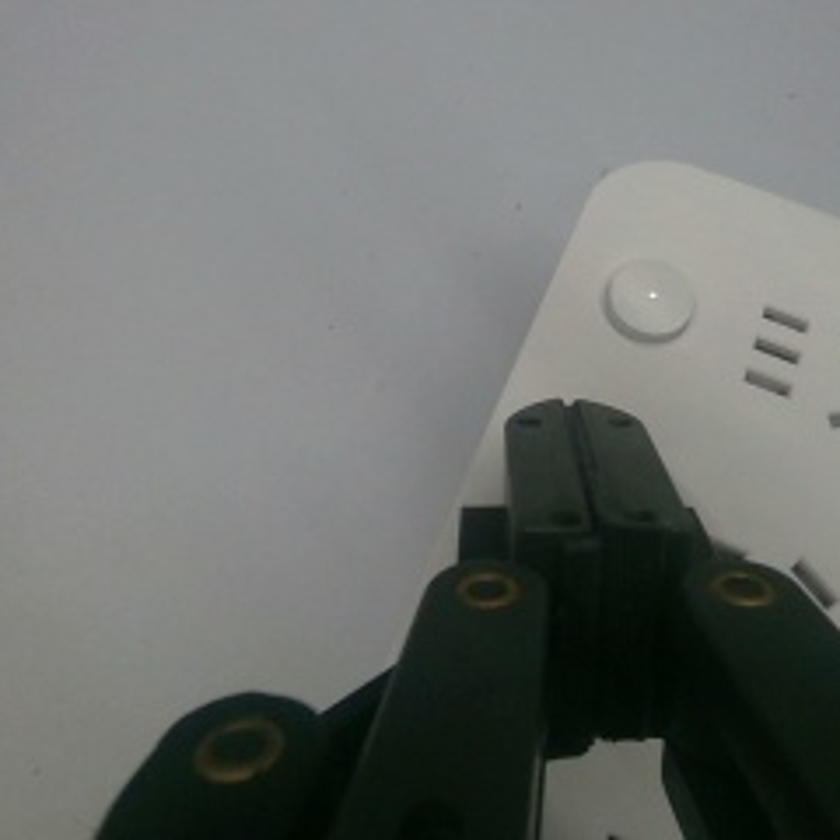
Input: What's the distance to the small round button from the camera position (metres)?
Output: about 0.126 meters
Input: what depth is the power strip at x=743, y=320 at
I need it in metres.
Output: about 0.127 meters
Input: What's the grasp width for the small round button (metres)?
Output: about 0.015 meters
